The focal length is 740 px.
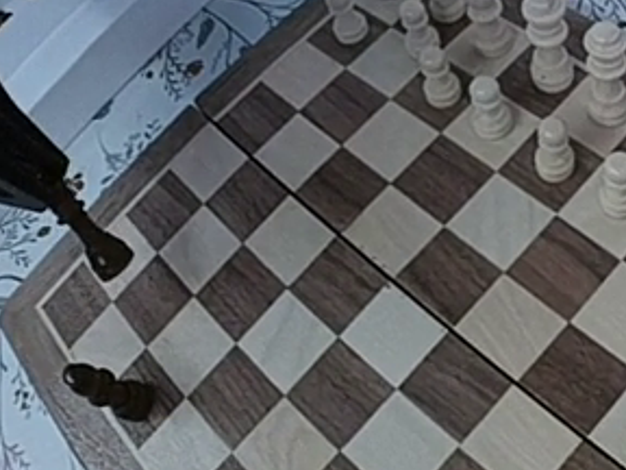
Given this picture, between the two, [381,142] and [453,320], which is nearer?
[453,320]

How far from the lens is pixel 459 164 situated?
0.286m

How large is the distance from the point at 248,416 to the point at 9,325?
0.461ft

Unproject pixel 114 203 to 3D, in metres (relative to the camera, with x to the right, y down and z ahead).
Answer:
(-0.095, -0.014, 0.345)

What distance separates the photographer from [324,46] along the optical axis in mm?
340

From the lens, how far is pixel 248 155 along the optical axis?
0.328 meters

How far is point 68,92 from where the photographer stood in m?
0.397

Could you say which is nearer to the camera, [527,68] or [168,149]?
[527,68]

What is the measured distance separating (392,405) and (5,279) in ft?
0.790

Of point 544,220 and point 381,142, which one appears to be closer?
point 544,220

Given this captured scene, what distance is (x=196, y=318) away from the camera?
0.983ft

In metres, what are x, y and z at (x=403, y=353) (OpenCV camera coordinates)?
(0.031, 0.042, 0.260)

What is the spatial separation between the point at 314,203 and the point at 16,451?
7.56 inches

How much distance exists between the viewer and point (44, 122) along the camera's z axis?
39.7cm

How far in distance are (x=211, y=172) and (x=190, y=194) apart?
0.014 m

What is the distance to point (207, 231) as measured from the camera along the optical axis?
31.6 cm

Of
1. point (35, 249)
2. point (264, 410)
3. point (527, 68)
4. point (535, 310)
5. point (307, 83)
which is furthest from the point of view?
point (35, 249)

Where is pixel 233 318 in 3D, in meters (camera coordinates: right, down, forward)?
(-0.032, 0.033, 0.293)

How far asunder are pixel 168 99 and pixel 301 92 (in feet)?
0.334

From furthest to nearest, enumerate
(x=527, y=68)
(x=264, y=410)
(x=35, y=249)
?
(x=35, y=249), (x=527, y=68), (x=264, y=410)

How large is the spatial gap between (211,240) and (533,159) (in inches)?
5.37

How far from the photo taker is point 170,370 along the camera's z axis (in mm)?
294

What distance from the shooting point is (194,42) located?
16.33 inches
